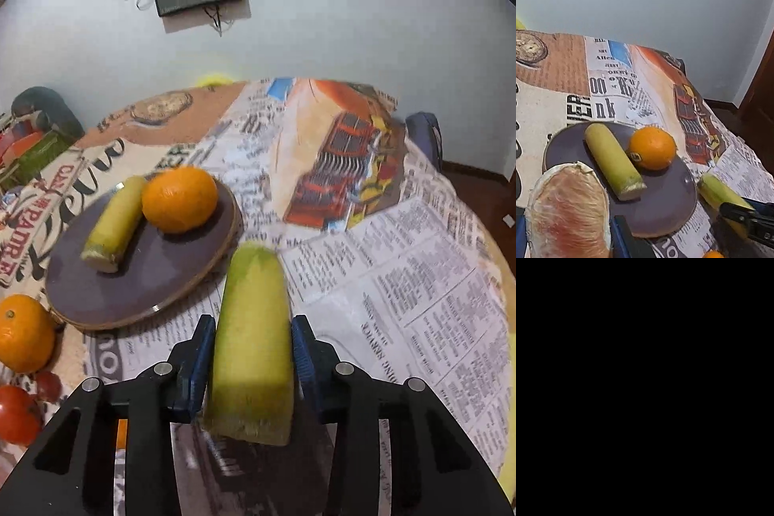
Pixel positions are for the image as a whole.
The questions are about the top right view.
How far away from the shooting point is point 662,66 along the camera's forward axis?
0.618 metres

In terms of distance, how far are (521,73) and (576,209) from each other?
373 mm

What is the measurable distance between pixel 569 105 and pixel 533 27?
98.9 centimetres

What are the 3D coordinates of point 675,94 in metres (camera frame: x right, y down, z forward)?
(0.071, -0.077, 0.541)

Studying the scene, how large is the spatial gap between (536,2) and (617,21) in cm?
46.9

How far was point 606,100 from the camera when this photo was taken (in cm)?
43.7

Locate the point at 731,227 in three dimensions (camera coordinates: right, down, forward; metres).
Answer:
(0.117, 0.116, 0.281)

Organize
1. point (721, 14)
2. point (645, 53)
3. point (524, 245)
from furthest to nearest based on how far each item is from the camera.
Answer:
point (721, 14) → point (645, 53) → point (524, 245)

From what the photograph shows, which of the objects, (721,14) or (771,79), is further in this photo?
(771,79)

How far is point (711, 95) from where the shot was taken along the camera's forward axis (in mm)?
2162

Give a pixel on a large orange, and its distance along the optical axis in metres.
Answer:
[652,147], 0.307 metres

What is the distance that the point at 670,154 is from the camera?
319mm

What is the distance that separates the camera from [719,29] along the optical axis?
1729 mm

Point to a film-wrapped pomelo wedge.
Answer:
(569, 205)

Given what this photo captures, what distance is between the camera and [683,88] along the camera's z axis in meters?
0.611

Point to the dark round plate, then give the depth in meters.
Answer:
(669, 209), 0.277 meters

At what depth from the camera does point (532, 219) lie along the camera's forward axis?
9.5 cm

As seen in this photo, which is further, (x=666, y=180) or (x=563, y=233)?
(x=666, y=180)

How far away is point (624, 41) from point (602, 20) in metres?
0.200

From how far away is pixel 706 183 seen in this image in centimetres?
31.6
